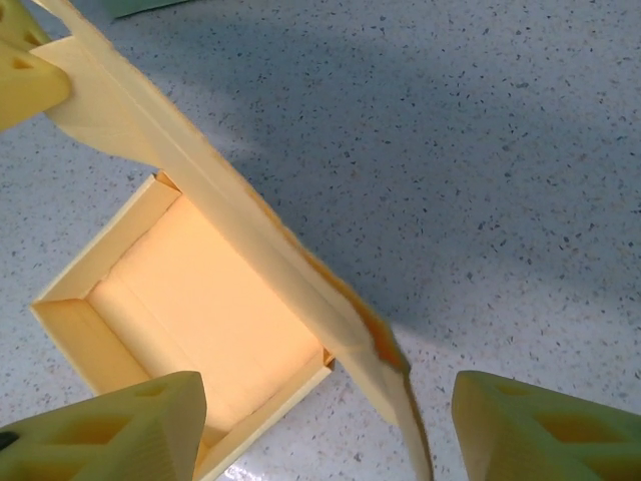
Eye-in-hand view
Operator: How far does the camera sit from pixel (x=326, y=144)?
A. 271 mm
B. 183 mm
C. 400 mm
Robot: A
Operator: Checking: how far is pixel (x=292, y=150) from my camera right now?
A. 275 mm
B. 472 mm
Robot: A
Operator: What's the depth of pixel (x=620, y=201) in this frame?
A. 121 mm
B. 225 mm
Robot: B
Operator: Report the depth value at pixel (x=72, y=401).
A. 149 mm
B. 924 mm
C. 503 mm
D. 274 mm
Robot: D
